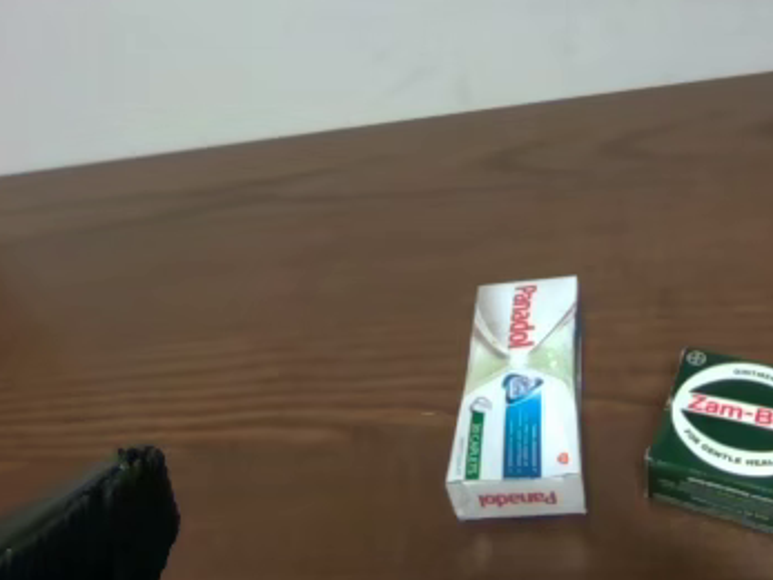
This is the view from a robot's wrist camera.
To open up space between the gripper and the green Zam-Buk box @ (742,451), which way should the gripper move sideways?
1. right
2. left
2

The white Panadol box @ (515,465) stays where it is. Does the green Zam-Buk box @ (742,451) need to be moved left or right to reach it?
1. left
2. right
1

Does a 20cm forward stroke of the gripper carry the fingertips past the white Panadol box @ (515,465)?
1. Yes
2. No
1

